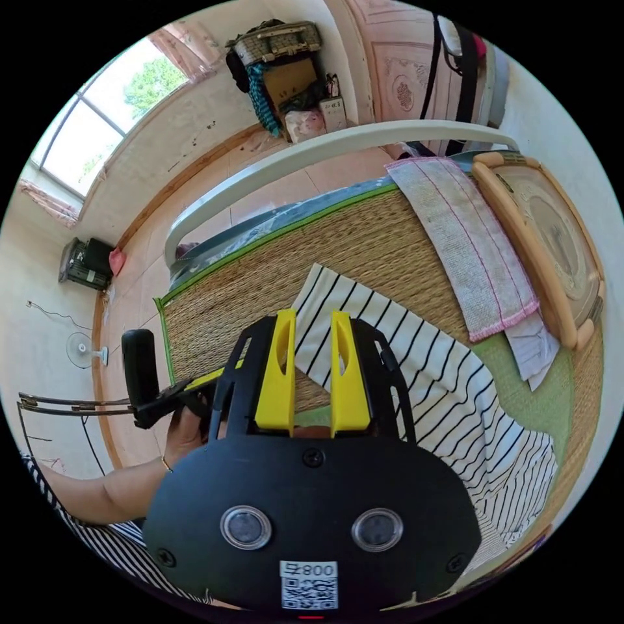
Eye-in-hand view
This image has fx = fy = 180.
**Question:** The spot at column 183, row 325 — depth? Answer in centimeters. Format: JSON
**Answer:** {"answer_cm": 29.6}

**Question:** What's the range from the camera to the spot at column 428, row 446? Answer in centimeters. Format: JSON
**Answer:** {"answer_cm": 16.8}

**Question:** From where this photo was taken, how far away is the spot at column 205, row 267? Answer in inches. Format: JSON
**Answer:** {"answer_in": 11.8}

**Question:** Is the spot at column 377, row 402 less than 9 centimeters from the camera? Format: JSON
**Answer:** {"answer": true}

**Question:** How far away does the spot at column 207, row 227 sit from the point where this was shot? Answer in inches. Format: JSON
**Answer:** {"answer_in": 43.3}

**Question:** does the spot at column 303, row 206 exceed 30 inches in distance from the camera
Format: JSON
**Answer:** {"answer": false}

